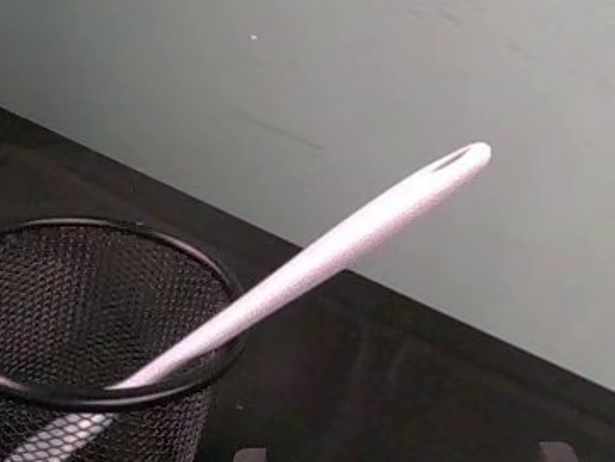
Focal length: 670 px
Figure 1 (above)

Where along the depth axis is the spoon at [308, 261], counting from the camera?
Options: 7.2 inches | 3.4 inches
7.2 inches
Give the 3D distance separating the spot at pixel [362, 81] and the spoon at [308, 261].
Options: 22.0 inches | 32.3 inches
22.0 inches
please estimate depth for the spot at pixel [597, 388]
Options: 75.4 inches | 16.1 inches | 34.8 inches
16.1 inches
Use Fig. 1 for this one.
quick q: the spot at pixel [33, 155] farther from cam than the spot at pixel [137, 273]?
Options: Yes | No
Yes
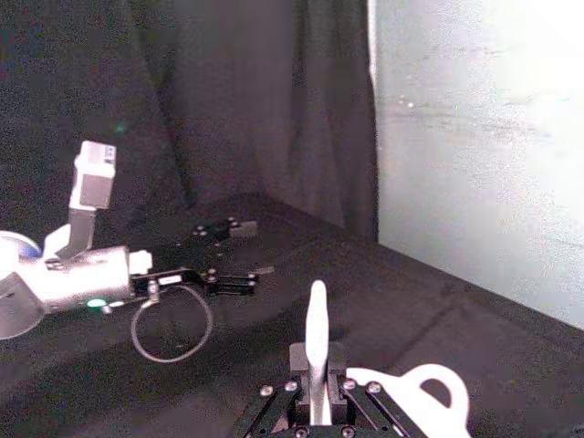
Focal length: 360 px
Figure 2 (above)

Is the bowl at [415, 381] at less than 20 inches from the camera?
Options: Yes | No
Yes
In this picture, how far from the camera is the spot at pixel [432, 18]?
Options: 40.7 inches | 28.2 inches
28.2 inches
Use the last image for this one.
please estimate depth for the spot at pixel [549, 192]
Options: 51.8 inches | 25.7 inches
25.7 inches
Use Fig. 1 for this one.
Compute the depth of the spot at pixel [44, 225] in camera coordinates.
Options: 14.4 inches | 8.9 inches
8.9 inches
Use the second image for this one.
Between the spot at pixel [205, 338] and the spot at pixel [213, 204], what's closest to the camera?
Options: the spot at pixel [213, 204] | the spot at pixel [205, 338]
the spot at pixel [205, 338]
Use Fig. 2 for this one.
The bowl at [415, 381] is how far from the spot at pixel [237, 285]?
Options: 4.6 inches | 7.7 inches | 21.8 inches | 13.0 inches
7.7 inches
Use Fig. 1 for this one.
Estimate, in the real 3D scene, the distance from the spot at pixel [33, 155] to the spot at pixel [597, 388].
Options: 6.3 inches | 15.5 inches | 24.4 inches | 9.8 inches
15.5 inches
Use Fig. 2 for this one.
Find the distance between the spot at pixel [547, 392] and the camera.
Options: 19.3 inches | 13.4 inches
13.4 inches
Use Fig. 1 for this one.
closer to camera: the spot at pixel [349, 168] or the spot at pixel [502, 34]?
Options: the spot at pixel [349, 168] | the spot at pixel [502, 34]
the spot at pixel [502, 34]
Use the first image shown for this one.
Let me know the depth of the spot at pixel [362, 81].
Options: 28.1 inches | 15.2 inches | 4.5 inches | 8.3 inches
28.1 inches
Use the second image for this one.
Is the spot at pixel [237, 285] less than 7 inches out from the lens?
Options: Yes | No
No
